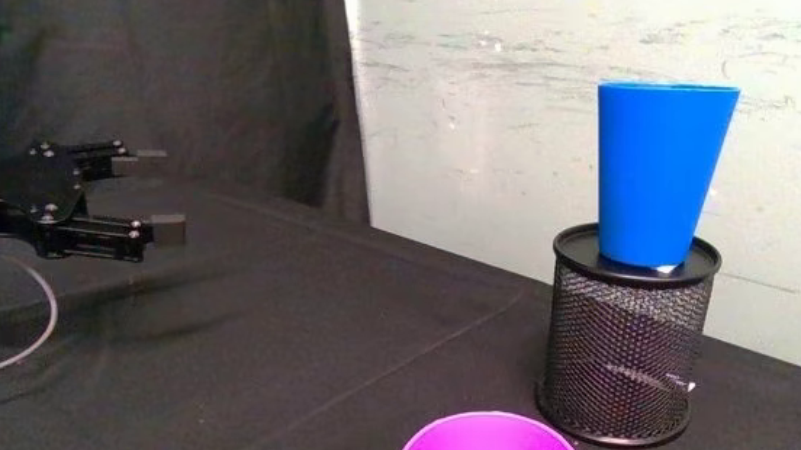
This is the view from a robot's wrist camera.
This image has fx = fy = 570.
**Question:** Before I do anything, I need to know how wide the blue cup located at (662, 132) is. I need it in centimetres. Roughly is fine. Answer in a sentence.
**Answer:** The real width of the blue cup located at (662, 132) is roughly 5 centimetres.

